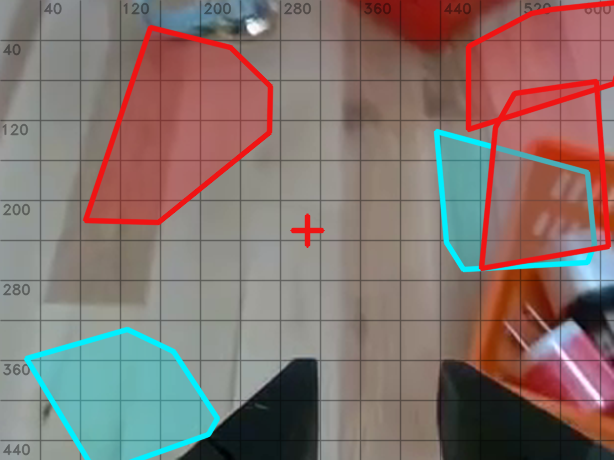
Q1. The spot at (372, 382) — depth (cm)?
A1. 26.7 centimeters

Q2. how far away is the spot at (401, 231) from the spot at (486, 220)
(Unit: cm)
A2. 4.2 centimeters

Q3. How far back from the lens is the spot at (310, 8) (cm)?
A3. 39.3 centimeters

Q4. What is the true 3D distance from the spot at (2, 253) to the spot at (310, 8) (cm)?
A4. 22.3 centimeters

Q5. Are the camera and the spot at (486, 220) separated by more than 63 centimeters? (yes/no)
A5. No

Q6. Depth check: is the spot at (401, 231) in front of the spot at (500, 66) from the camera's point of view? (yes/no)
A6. Yes

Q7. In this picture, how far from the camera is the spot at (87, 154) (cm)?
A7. 33.4 centimeters

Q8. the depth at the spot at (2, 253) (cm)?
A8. 30.2 centimeters

